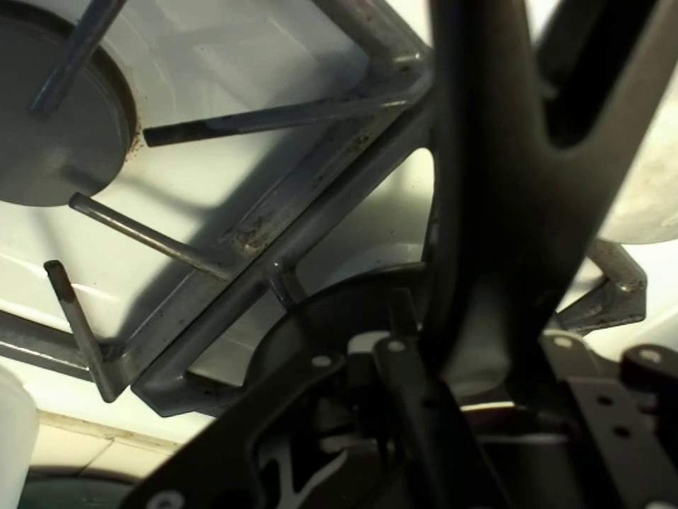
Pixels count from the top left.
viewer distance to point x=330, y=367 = 117 mm.
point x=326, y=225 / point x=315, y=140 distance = 44 mm.
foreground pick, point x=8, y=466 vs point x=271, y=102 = Point x=271, y=102.
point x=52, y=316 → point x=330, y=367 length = 244 mm.
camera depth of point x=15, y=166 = 222 mm.
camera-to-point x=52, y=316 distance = 301 mm.
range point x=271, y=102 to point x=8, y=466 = 237 mm.
